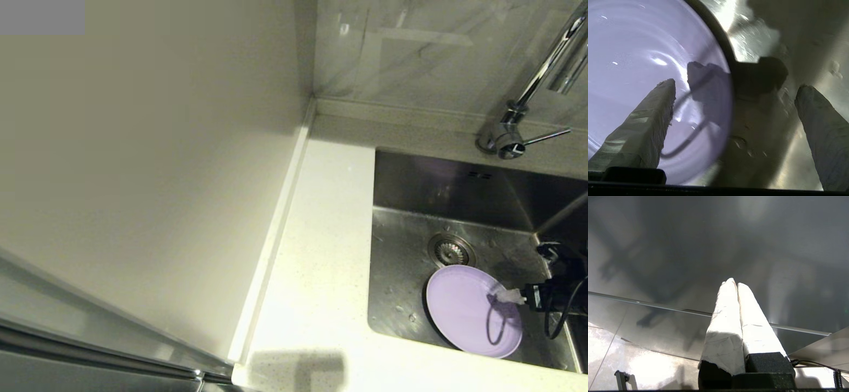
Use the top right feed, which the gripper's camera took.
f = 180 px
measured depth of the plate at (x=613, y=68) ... 17 cm
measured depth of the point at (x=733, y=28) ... 15 cm
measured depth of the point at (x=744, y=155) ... 18 cm
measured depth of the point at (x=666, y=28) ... 15 cm
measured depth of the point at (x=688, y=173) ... 18 cm
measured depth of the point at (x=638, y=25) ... 15 cm
